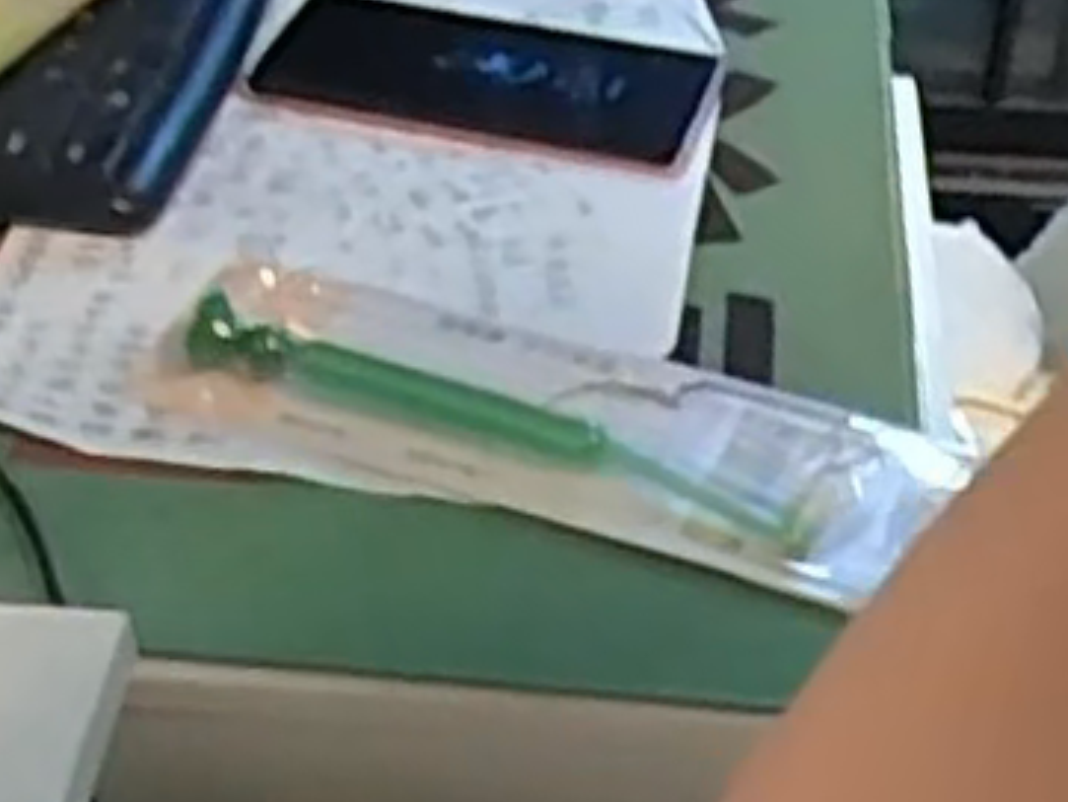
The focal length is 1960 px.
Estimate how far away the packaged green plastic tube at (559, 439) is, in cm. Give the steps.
Opposite edges: (173, 319), (919, 533)
Actual size ≈ 21.5 cm
Size in pixels = √((919 − 173)² + (533 − 319)²) = 776 px
Distance from the camera = focal length × actual size / size in pixels = 1960 × 21.5 / 776 = 54.3 cm
